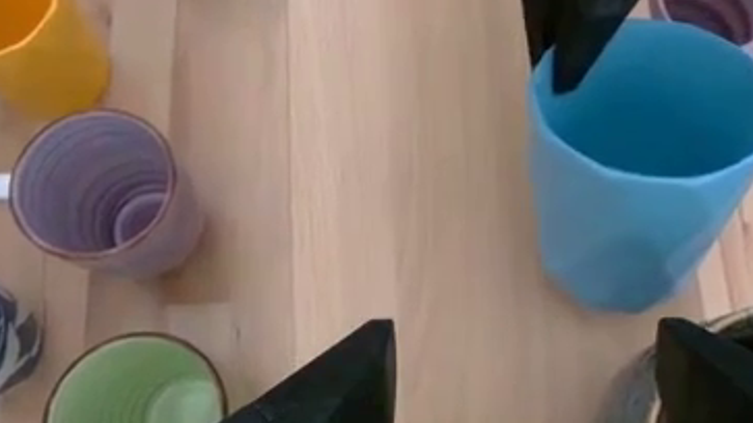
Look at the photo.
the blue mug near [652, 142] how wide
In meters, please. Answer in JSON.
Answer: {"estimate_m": 0.084}
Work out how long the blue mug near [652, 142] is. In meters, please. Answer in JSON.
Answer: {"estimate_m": 0.119}
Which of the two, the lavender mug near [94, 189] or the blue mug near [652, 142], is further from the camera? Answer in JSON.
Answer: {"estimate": "lavender mug"}
